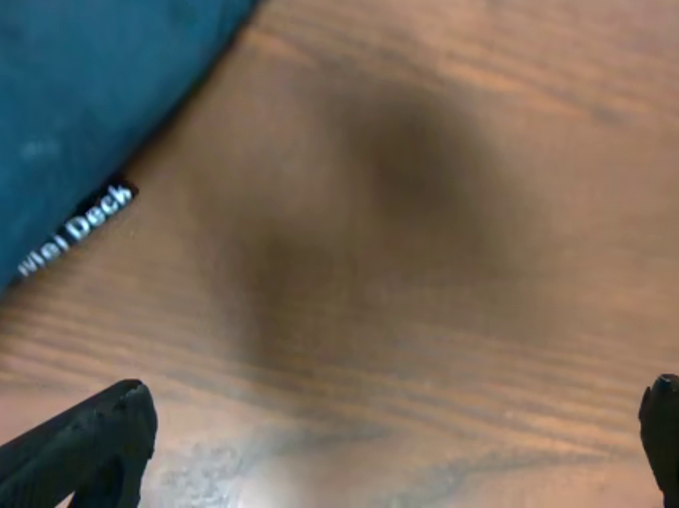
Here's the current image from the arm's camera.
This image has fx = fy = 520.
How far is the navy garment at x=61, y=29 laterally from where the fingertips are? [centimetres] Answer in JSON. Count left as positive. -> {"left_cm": 13.0}
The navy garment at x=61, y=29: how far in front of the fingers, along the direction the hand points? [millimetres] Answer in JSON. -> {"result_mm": 139}
